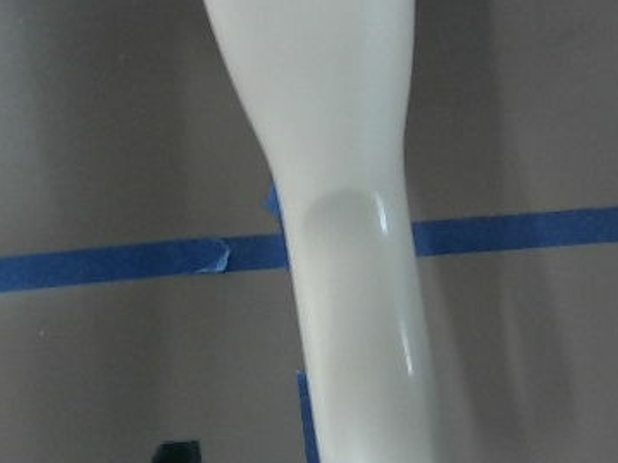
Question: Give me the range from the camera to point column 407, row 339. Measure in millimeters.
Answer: 142 millimeters.

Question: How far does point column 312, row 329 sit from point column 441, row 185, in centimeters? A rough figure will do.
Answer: 7 centimeters.

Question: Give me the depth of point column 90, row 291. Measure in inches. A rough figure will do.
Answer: 9 inches.

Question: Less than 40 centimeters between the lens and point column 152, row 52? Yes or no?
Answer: Yes.

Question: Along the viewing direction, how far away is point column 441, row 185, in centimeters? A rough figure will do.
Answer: 20 centimeters.

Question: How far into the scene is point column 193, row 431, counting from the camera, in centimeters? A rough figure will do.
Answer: 23 centimeters.

